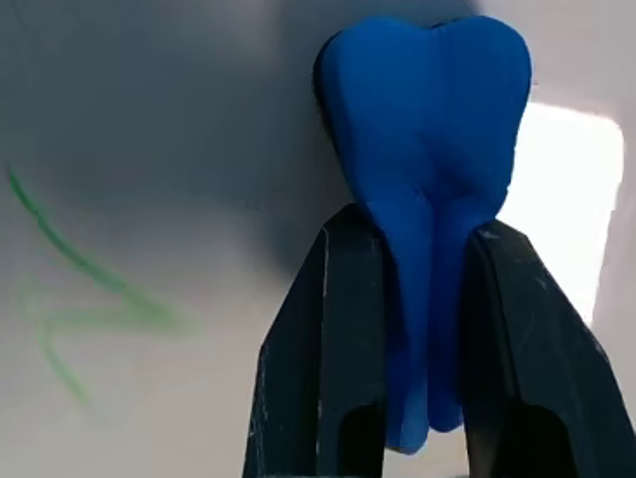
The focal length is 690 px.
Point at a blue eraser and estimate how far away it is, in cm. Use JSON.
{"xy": [424, 113], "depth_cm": 10.9}
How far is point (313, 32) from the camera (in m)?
0.13
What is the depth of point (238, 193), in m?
0.14
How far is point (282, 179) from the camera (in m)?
0.14
